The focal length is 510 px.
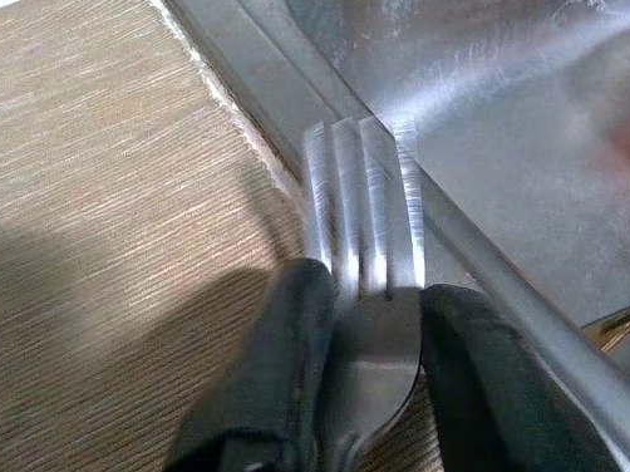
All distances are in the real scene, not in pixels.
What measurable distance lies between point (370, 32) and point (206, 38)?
0.549 feet

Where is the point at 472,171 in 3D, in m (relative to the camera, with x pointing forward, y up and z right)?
(0.363, 0.045, 0.112)

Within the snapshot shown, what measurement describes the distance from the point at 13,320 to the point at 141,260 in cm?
3.4

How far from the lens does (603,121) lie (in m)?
0.369

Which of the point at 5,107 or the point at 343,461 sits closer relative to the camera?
the point at 343,461

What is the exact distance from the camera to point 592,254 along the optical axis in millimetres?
321

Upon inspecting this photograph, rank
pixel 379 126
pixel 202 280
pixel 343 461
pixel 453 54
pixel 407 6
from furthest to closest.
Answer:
pixel 453 54 → pixel 407 6 → pixel 379 126 → pixel 202 280 → pixel 343 461

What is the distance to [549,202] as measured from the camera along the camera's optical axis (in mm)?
344

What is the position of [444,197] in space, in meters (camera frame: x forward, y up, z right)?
(0.142, 0.010, 0.036)

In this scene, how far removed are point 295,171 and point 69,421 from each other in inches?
3.36

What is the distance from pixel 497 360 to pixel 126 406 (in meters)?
0.083

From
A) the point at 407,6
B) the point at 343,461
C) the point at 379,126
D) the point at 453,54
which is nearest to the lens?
the point at 343,461

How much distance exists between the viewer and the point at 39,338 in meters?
0.126

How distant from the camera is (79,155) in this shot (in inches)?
6.23

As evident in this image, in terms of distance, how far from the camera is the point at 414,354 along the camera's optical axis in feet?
0.342

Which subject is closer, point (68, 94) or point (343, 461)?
point (343, 461)

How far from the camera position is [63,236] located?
0.466 feet

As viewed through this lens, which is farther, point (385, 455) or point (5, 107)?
point (5, 107)

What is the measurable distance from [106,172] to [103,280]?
3.7 cm

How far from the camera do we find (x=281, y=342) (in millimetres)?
74

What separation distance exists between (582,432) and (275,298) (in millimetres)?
53

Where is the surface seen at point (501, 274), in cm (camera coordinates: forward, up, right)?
(12.7, -1.0, 4.7)

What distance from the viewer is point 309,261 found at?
0.110 metres
